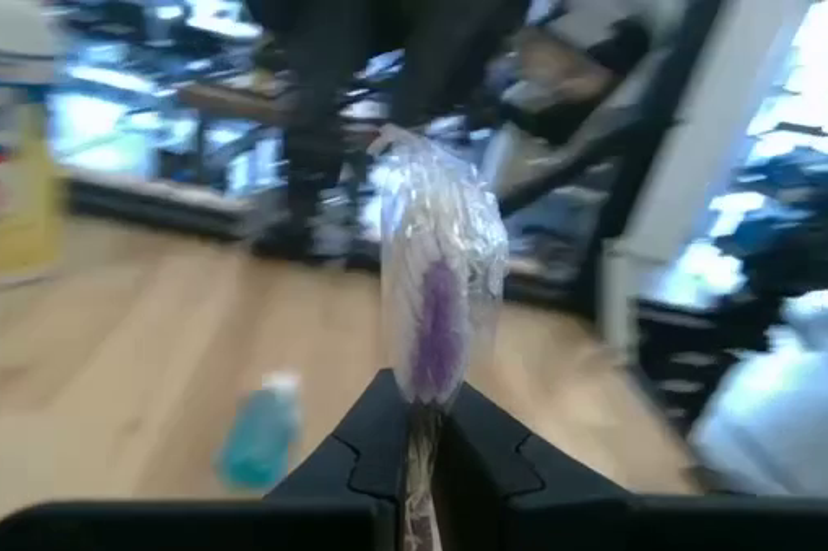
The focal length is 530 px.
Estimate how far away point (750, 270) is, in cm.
65.9
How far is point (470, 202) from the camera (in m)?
0.090
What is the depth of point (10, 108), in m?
0.366
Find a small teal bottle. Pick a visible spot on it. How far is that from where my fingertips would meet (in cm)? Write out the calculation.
Where the fingertips would meet: pixel (418, 389), depth: about 11.0 cm
Small teal bottle: pixel (252, 464), depth: about 29.5 cm
Ahead = object depth - fingertip depth = 29.5 - 11.0 = 18.5 cm
Right of the fingertips: about -7.5 cm
Down from the fingertips: about 7.4 cm
Straight-line distance = sqrt(ahead^2 + right^2 + down^2) = sqrt(18.5^2 + (-7.5)^2 + 7.4^2) = 21.3 cm
